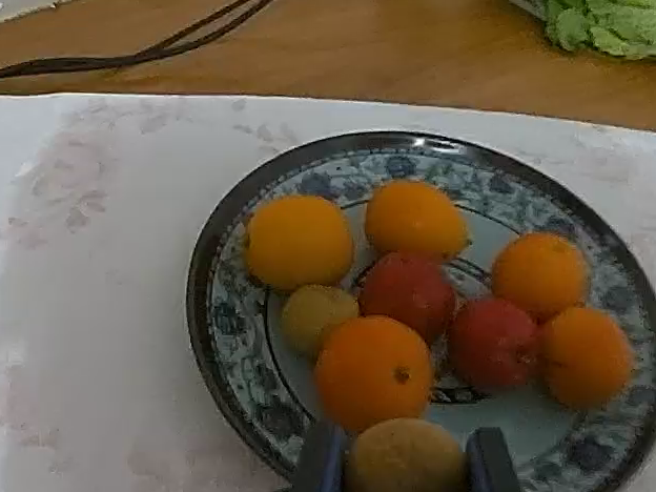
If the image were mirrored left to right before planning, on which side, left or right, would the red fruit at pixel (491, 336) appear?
left

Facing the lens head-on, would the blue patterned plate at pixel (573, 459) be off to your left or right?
left

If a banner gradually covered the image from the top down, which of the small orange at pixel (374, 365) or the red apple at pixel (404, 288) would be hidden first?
the red apple

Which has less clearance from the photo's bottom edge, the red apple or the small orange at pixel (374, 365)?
the small orange

